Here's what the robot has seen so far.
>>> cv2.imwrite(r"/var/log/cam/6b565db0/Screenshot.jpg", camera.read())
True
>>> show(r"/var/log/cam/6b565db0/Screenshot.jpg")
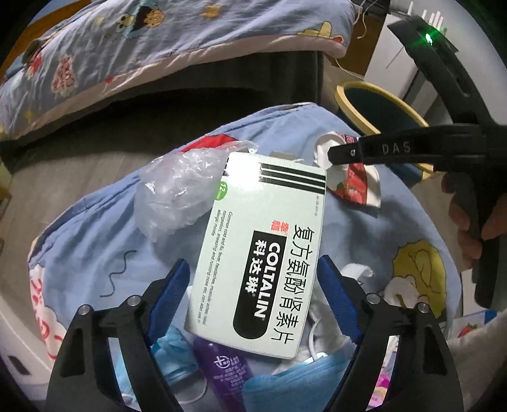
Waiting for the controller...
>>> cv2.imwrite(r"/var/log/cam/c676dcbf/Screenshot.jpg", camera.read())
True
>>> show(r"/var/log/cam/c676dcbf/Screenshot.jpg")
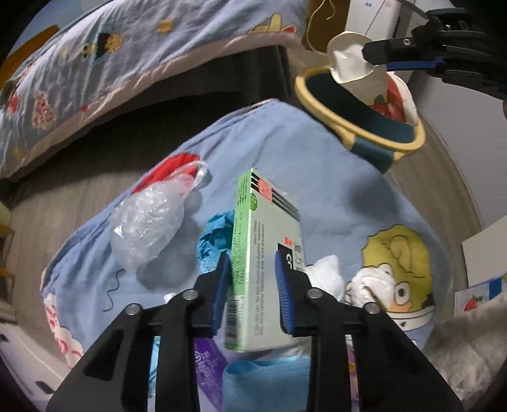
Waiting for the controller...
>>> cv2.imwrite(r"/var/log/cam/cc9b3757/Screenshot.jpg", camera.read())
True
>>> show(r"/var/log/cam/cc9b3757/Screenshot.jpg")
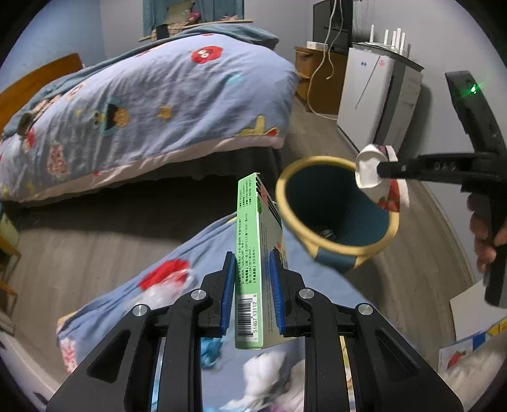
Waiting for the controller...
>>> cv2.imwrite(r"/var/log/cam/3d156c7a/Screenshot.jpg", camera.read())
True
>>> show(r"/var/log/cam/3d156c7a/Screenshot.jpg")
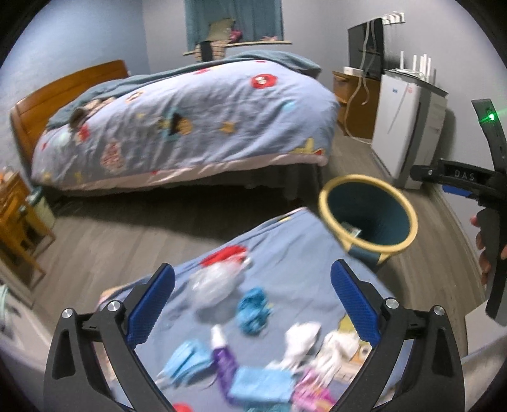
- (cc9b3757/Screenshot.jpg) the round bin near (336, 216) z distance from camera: 20.3 in
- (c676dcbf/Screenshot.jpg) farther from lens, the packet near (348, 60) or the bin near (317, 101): The bin
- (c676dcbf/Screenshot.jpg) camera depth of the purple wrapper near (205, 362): 4.7 in
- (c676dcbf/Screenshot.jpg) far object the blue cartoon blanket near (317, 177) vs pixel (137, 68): Pixel (137, 68)
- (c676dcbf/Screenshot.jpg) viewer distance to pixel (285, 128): 9.7 in
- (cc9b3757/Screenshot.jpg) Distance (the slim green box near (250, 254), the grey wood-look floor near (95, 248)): 29.5 in
